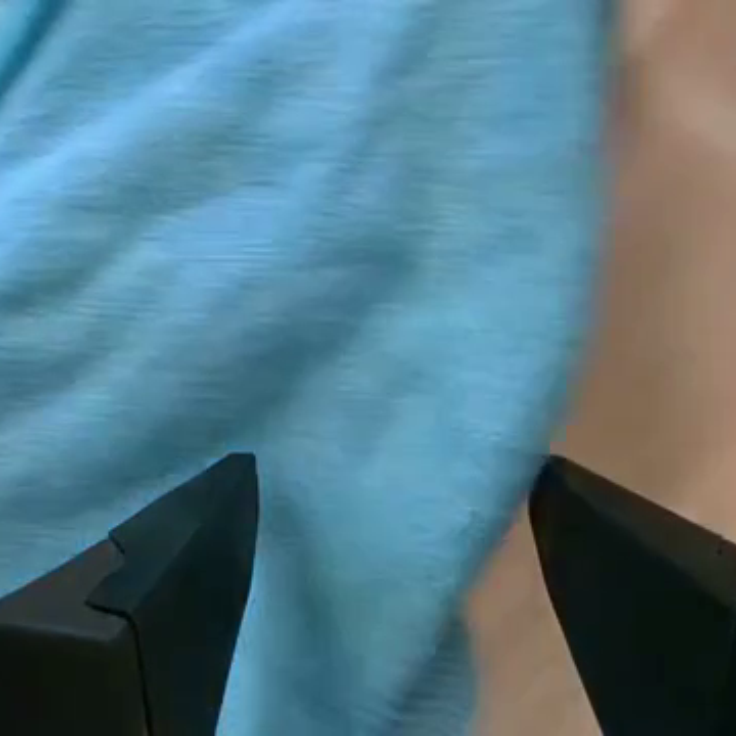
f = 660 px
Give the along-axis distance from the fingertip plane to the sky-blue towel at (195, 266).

2.9 centimeters

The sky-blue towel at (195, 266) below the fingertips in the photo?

no

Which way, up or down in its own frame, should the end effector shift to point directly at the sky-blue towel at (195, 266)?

up

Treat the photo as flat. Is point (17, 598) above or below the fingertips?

below

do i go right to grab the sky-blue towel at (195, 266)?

no

